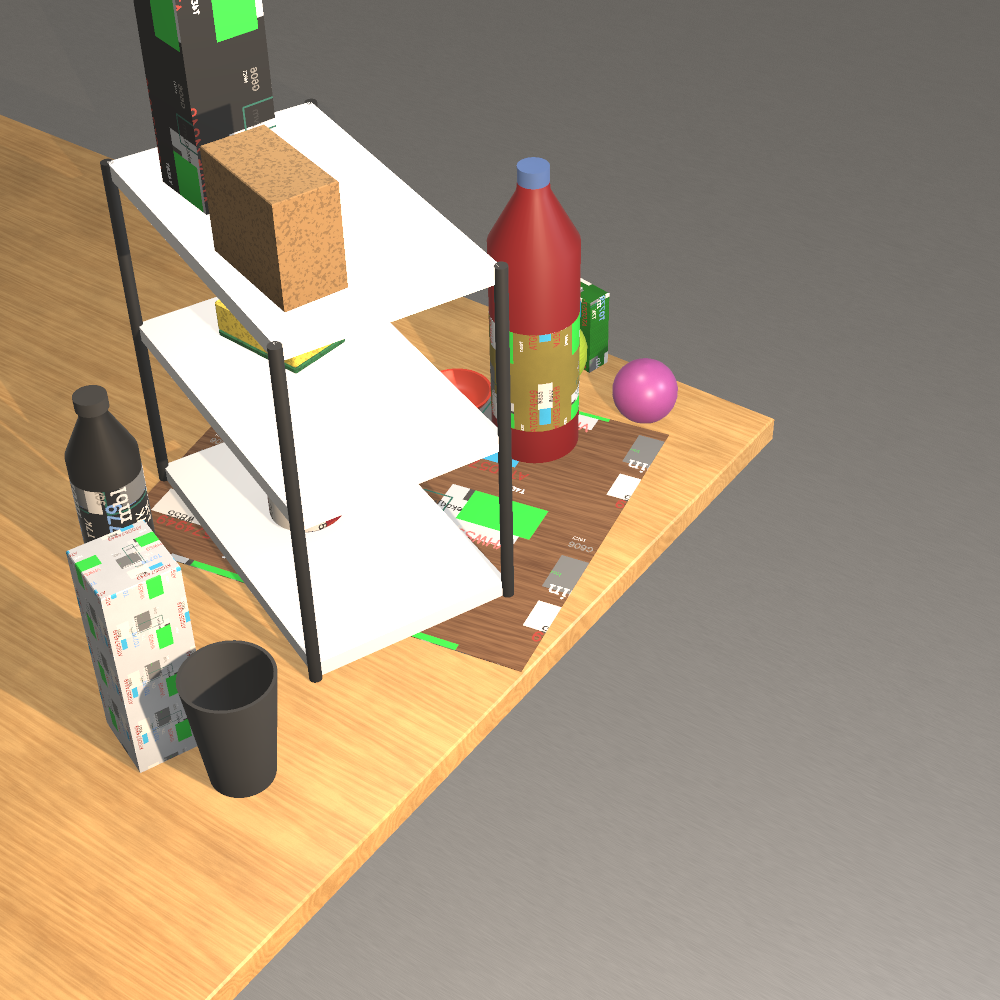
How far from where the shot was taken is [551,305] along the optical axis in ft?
5.34

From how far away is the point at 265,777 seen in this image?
1.42m

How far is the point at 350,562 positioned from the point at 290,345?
0.36 m

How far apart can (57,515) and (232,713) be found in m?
0.45

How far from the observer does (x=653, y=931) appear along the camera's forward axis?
217.7 centimetres

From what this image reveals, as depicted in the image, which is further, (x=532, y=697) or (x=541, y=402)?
(x=532, y=697)

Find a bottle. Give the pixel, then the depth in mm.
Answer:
(539, 316), 1634 mm

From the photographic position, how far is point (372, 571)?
1.61m

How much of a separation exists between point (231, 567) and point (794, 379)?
5.339ft

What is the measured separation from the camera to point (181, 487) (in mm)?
1704

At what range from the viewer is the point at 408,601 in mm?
1576

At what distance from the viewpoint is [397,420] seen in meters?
1.50

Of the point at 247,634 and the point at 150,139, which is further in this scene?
the point at 150,139

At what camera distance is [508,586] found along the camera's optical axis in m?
1.59

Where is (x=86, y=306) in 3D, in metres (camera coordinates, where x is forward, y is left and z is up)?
(1.978, 0.468, 0.219)

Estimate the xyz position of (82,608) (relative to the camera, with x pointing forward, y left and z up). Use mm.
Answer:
(1393, 333, -86)

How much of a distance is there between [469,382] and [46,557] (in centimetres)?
47.1

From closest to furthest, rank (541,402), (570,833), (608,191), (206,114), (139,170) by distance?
1. (206,114)
2. (139,170)
3. (541,402)
4. (570,833)
5. (608,191)
